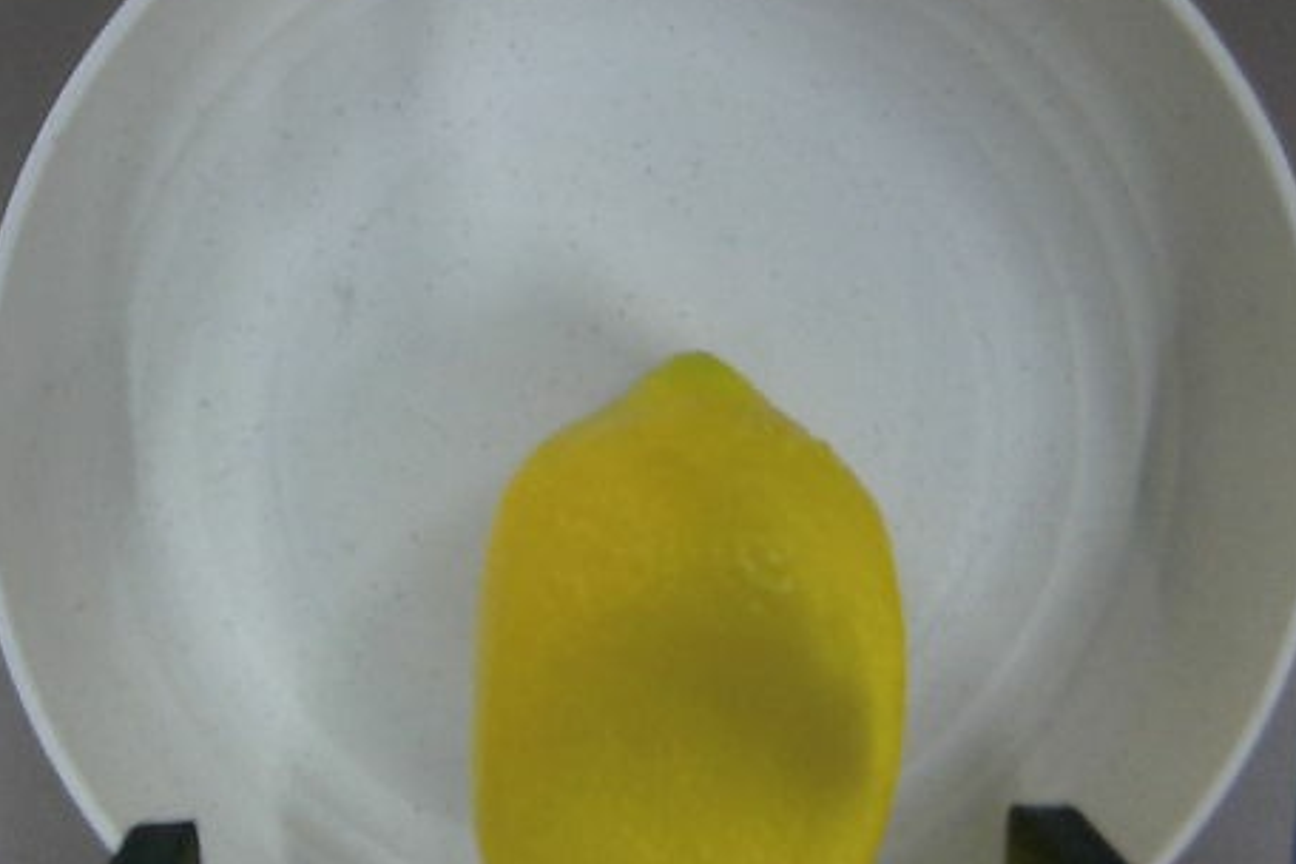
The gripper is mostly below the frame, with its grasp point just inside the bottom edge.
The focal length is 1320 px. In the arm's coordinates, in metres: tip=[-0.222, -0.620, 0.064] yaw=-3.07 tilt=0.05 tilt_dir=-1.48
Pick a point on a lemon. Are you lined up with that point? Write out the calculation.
Lemon: at (689, 689)
Spot straight below the gripper: (594, 836)
Gap right in the image ≈ 0.011 m
Gap up in the image ≈ 0.018 m
Image right, in the arm's axes = (cos(yaw), sin(yaw)) = (cos(-3.07), sin(-3.07)) = (-0.997, -0.072)
Image up, in the arm's axes = (-sin(yaw), cos(yaw)) = (0.072, -0.997)
Move = gap right * image right + gap up * image up = 0.011 * (-0.997, -0.072) + 0.018 * (0.072, -0.997) = (-0.010, -0.019) m
Goal = tip + move = (-0.222, -0.620) + (-0.010, -0.019) = (-0.232, -0.639) m
Length of the move = sqrt((-0.010)^2 + (-0.019)^2) = 0.021 m
Lined up (within 0.02 m)? 0.021 >= 0.02, so no
